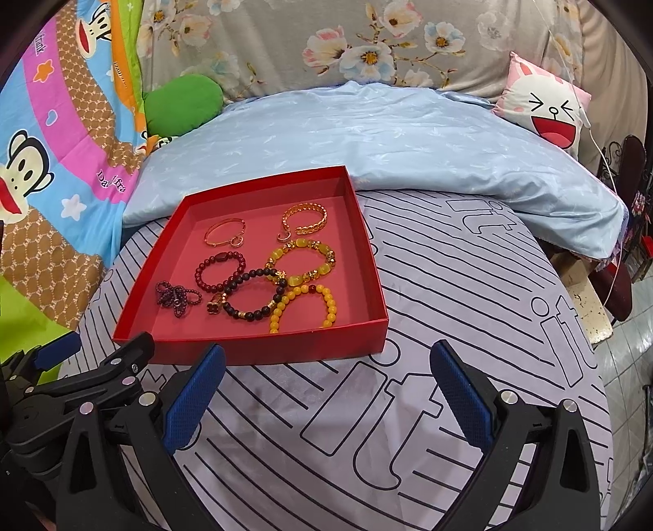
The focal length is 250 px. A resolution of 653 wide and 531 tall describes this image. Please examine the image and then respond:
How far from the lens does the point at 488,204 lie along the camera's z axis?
322mm

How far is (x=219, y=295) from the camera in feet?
0.804

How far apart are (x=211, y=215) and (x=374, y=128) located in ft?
1.228

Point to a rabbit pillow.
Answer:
(547, 106)

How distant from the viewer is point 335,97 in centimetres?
73.7

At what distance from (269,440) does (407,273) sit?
196 millimetres

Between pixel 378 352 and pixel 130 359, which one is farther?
pixel 378 352

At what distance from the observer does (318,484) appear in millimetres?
130

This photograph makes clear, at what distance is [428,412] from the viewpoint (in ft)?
0.509

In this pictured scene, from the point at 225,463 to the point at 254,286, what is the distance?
0.173 m

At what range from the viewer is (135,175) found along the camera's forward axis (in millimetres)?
437

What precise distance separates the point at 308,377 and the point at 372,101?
82.0 cm

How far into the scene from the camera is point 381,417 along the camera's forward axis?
0.521 ft

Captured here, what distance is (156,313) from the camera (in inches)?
9.38

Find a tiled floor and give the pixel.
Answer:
(625, 368)

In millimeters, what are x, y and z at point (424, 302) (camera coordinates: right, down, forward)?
(88, 25, 218)

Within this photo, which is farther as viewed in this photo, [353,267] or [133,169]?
[133,169]

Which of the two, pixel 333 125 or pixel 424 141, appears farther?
pixel 333 125

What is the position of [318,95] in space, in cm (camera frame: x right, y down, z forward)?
(-3.4, -65.8, 76.1)
